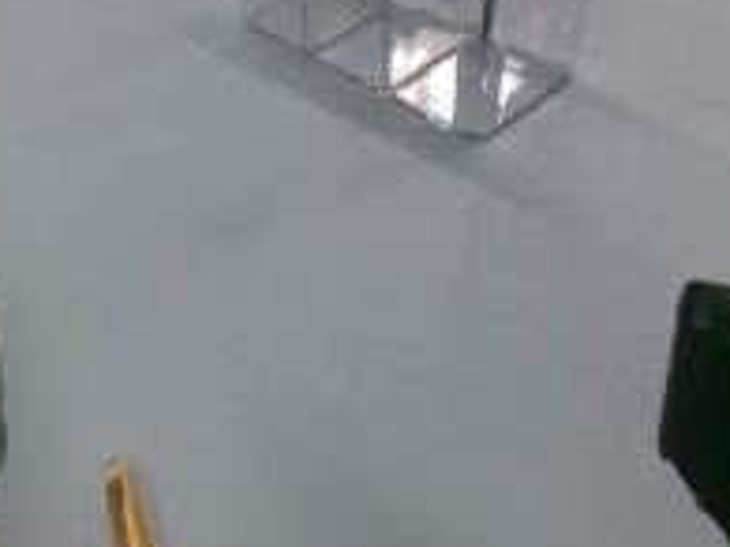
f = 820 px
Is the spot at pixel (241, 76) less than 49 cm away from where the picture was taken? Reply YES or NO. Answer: YES
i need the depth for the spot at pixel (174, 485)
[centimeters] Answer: 19.1 cm or so.
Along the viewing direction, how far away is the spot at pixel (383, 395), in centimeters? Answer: It's roughly 21.0 cm from the lens.
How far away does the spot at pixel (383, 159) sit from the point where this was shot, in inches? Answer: The spot at pixel (383, 159) sits about 10.9 in away.
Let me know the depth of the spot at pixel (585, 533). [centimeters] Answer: Maybe 18.6 cm.
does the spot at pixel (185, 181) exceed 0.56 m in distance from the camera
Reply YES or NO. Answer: NO
